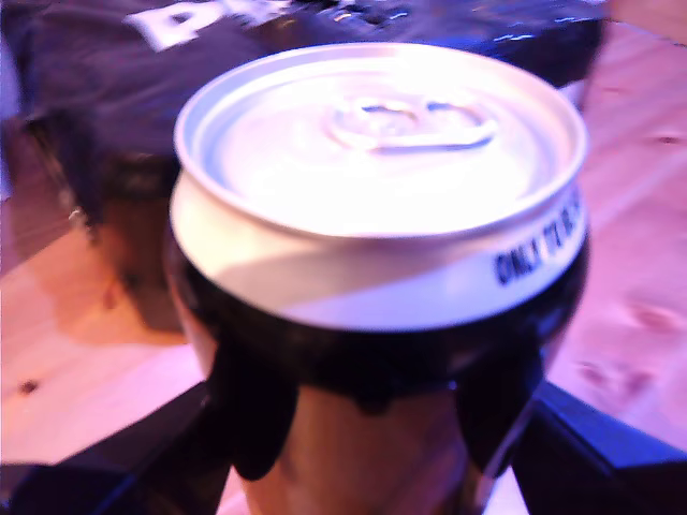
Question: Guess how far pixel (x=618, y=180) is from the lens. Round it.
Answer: 42 centimeters

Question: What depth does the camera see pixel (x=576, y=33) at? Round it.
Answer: 35 centimeters

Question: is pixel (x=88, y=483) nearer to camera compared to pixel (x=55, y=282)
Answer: yes

